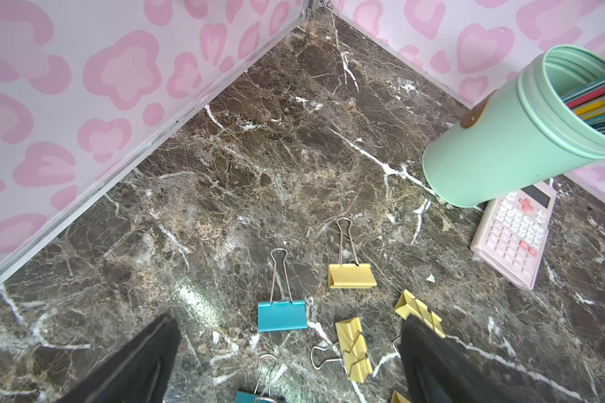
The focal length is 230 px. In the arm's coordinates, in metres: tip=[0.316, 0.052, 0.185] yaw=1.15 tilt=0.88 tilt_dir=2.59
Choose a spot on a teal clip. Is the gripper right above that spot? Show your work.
Teal clip: at (282, 315)
Where the gripper would land: (263, 309)
Offset right in the image ≈ 0.020 m
Offset up in the image ≈ -0.005 m
Image right, in the arm's axes = (cos(yaw), sin(yaw)) = (cos(1.15), sin(1.15)) = (0.408, 0.913)
Image up, in the arm's axes = (-sin(yaw), cos(yaw)) = (-0.913, 0.408)
Move = offset right × image right + offset up × image up = 0.020 × (0.408, 0.913) + (-0.005) × (-0.913, 0.408) = (0.013, 0.016) m
Target = tip + move = (0.316, 0.052) + (0.013, 0.016) = (0.329, 0.068) m
Length of the move = √(0.013² + 0.016²) = 0.021 m
Lined up (within 0.02 m)? 0.021 ≥ 0.02, so no
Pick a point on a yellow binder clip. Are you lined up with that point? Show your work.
Yellow binder clip: at (347, 275)
Where the gripper would land: (263, 309)
Offset right in the image ≈ 0.095 m
Offset up in the image ≈ 0.033 m
Image right, in the arm's axes = (cos(yaw), sin(yaw)) = (cos(1.15), sin(1.15)) = (0.408, 0.913)
Image up, in the arm's axes = (-sin(yaw), cos(yaw)) = (-0.913, 0.408)
Move = offset right × image right + offset up × image up = 0.095 × (0.408, 0.913) + 0.033 × (-0.913, 0.408) = (0.009, 0.100) m
Target = tip + move = (0.316, 0.052) + (0.009, 0.100) = (0.325, 0.152) m
Length of the move = √(0.009² + 0.100²) = 0.100 m
Lined up (within 0.02 m)? 0.100 ≥ 0.02, so no
